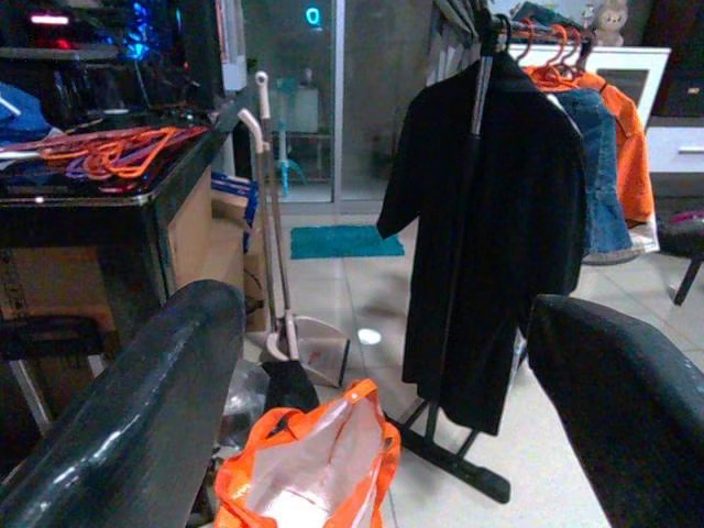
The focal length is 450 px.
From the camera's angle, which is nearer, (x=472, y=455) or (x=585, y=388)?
(x=585, y=388)

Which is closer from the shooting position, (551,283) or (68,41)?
(551,283)

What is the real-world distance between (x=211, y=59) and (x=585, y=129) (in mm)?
839

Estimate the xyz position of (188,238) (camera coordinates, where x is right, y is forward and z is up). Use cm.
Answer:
(-35.8, 96.7, 5.3)

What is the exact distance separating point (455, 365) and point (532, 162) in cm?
43.0

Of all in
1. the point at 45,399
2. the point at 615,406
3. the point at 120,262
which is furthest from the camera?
the point at 45,399

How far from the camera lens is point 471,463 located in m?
1.042

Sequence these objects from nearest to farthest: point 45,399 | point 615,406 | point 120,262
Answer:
point 615,406 → point 120,262 → point 45,399

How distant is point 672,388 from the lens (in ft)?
0.205

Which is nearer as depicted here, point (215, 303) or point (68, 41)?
point (215, 303)

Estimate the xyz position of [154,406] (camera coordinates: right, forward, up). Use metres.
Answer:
(-0.028, 0.062, -0.020)

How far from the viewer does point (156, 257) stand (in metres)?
0.633

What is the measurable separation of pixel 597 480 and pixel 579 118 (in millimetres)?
959

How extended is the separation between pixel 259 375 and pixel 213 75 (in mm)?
739

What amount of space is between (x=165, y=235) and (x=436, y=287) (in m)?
0.490

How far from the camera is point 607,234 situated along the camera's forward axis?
882 millimetres

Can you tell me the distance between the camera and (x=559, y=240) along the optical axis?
654 millimetres

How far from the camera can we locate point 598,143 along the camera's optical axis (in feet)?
2.874

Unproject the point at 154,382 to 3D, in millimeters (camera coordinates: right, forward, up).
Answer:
(-29, 64, -17)

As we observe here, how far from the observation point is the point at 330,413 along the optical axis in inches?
31.05

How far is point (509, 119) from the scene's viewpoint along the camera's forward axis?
0.685 meters

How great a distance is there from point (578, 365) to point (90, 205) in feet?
2.025

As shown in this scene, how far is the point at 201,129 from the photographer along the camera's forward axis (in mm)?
951
